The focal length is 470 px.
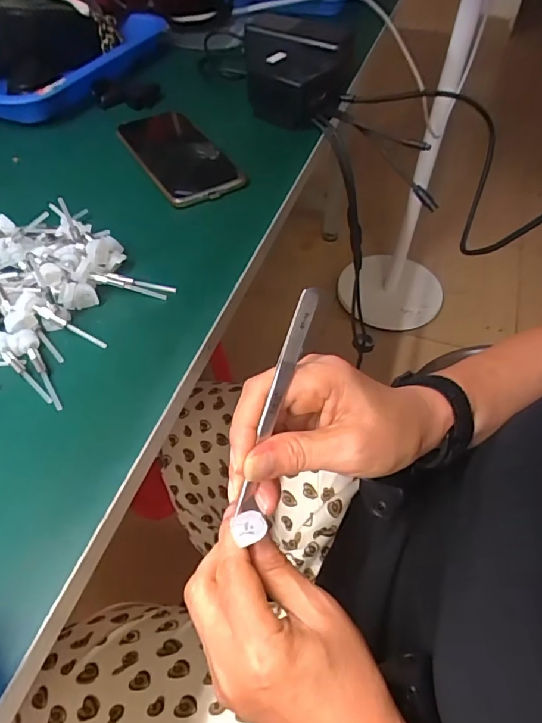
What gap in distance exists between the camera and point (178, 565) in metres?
0.835

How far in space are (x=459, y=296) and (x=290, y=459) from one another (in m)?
1.213

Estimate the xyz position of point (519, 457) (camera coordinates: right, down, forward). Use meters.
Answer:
(0.152, 0.059, 0.290)

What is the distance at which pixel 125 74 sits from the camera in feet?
1.767

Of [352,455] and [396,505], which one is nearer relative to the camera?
[352,455]

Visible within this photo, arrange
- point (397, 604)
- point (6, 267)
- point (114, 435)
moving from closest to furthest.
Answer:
1. point (114, 435)
2. point (397, 604)
3. point (6, 267)

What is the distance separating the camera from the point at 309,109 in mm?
503

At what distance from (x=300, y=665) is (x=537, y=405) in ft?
0.745

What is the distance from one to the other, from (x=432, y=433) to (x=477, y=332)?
1101 mm

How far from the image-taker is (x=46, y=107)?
51.3 centimetres

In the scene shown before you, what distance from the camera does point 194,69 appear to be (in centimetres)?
57.4

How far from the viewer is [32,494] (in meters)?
0.275

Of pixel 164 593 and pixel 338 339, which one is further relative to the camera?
pixel 338 339

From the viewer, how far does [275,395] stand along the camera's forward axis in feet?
0.802

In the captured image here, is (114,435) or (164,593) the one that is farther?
(164,593)

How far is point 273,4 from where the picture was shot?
641 mm

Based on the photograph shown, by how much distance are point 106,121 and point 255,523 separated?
0.492 metres

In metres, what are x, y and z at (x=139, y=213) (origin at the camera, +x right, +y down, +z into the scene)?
(-0.120, -0.135, 0.432)

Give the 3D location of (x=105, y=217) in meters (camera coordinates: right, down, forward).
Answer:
(-0.149, -0.131, 0.427)

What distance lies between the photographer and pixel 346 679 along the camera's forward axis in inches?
8.77

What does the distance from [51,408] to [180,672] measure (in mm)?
266

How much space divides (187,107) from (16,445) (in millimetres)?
404

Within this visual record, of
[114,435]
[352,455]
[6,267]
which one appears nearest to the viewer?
[352,455]
